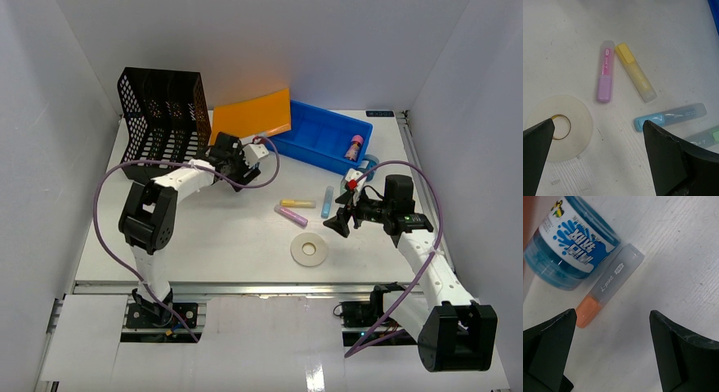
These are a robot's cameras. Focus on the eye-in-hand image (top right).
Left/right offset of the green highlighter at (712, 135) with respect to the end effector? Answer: 174 mm to the right
